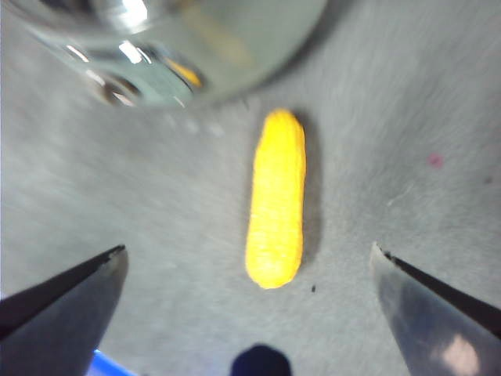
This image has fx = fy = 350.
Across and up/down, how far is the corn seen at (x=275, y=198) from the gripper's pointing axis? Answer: 1.5 cm right, 3.1 cm down
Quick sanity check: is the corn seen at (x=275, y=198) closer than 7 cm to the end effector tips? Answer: No
